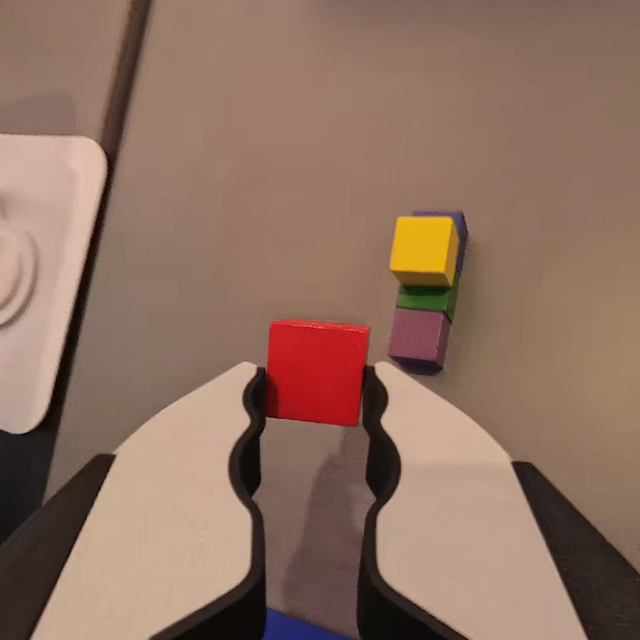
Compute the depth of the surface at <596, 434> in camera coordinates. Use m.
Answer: Somewhere near 0.240 metres.
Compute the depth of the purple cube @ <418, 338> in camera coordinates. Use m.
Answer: Somewhere near 0.258 metres.
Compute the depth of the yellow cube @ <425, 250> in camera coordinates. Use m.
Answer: Somewhere near 0.242 metres.
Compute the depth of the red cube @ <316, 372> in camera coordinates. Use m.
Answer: Somewhere near 0.133 metres.
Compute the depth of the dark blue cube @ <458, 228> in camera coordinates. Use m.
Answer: Somewhere near 0.265 metres.
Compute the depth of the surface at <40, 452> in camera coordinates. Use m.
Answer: Somewhere near 0.368 metres.
